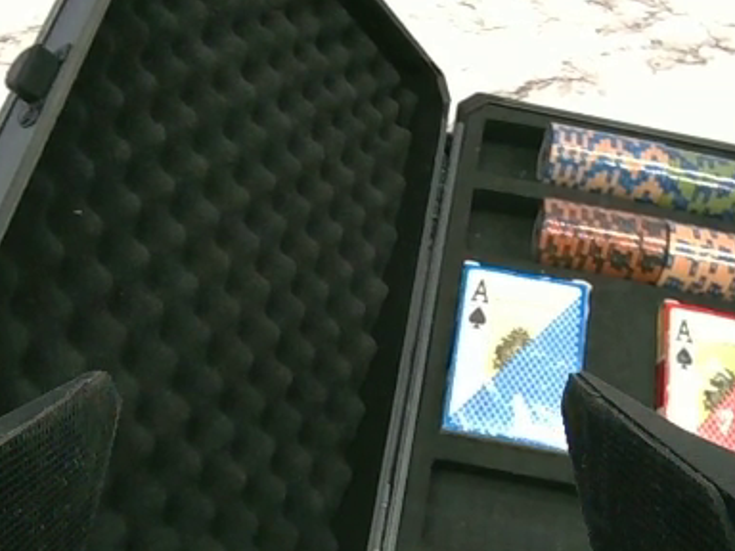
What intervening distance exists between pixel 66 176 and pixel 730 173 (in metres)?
0.355

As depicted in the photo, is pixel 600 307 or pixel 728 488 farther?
pixel 600 307

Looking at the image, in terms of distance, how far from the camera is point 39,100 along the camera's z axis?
9.43 inches

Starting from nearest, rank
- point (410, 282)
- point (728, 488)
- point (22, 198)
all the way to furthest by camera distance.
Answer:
point (728, 488), point (22, 198), point (410, 282)

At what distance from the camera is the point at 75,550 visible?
0.130 m

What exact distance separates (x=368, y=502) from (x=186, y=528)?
9.4 centimetres

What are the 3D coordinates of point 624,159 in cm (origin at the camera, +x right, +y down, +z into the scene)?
(14.6, -6.6, 42.5)

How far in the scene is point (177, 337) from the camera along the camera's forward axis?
287mm

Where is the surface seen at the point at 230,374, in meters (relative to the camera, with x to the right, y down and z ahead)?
(-0.056, 0.040, 0.307)

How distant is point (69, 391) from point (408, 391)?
250mm

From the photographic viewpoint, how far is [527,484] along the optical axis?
0.363 meters

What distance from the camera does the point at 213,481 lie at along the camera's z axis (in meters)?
0.291

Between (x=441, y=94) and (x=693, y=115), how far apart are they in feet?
0.677

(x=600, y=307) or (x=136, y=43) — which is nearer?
(x=136, y=43)

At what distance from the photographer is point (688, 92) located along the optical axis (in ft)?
1.763

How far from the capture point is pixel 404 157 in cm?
42.4

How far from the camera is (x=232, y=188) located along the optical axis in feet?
1.057

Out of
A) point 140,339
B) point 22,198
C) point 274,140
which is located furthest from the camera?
point 274,140

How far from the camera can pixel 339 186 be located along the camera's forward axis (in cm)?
38.0

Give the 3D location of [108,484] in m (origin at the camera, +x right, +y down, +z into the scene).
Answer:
(-0.088, 0.071, 0.253)

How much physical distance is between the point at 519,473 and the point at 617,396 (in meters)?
0.241

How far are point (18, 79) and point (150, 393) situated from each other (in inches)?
4.53

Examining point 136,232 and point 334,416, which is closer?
point 136,232
